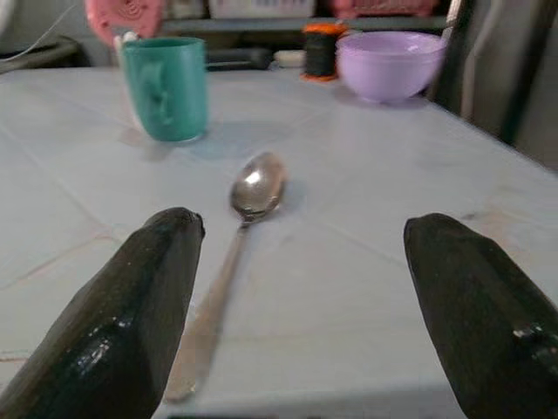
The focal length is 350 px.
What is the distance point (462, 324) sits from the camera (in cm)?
7.0

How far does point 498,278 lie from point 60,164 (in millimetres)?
363

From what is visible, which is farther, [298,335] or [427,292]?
[298,335]

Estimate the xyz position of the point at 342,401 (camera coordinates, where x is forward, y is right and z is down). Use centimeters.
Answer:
(14.4, 2.7, 8.2)

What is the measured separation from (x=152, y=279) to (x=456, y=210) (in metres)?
0.253

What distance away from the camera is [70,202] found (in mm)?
269

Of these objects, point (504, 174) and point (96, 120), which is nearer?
point (504, 174)

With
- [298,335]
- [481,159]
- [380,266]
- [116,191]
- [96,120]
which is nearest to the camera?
[298,335]

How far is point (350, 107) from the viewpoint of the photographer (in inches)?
18.97

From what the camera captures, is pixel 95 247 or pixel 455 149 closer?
pixel 95 247

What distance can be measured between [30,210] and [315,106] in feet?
1.160

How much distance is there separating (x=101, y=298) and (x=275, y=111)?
43.1 centimetres

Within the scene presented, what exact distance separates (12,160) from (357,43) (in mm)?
467

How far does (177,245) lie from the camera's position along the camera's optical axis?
79 mm

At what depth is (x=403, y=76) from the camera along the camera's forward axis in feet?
1.514

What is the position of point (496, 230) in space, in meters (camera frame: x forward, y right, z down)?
(0.242, 0.152, 0.018)

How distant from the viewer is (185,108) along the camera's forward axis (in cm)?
33.8

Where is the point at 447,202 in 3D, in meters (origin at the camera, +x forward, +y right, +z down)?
(0.273, 0.133, -0.001)

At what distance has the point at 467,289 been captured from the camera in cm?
6.8

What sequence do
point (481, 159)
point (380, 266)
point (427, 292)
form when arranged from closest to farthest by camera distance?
1. point (427, 292)
2. point (380, 266)
3. point (481, 159)

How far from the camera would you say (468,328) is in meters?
0.068

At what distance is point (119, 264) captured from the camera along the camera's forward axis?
0.219ft

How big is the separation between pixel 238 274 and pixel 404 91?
39.1cm
